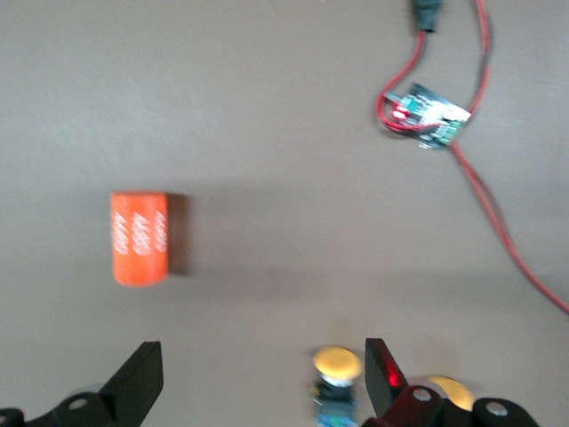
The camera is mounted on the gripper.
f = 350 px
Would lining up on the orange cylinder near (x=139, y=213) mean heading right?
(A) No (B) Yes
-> (A)
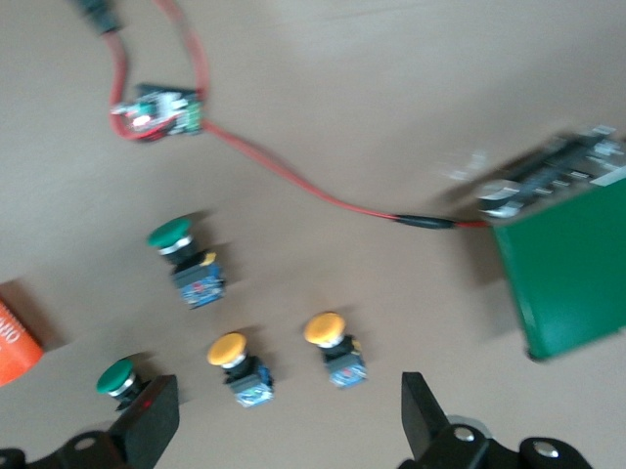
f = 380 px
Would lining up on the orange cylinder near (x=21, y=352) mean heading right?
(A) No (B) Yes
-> (A)
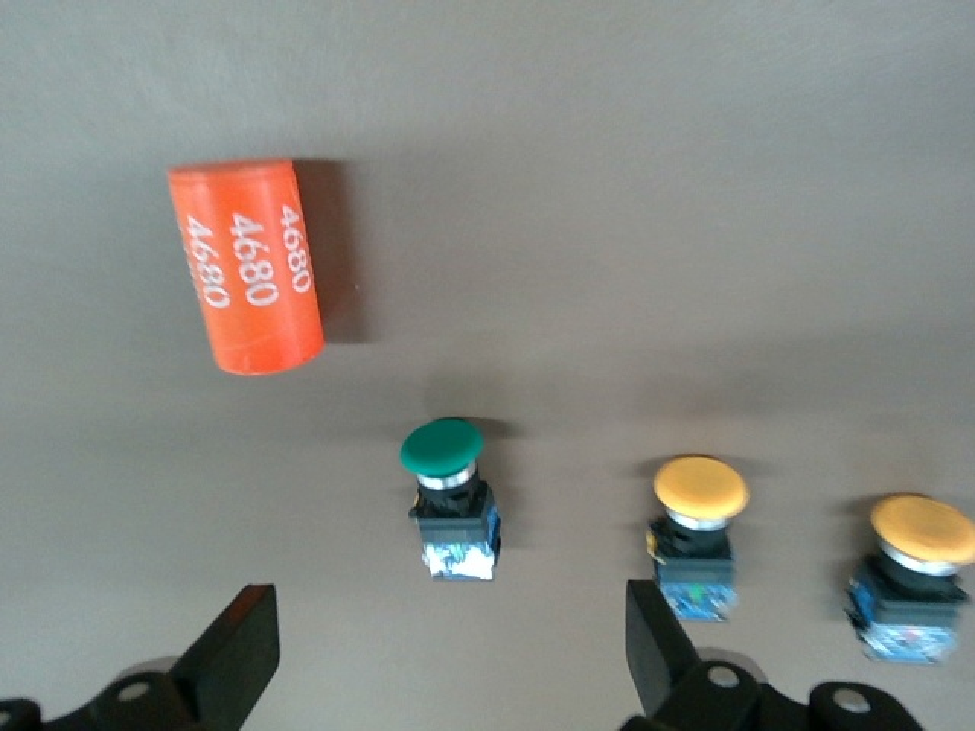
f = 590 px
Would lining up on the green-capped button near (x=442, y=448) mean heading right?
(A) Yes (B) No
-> (B)
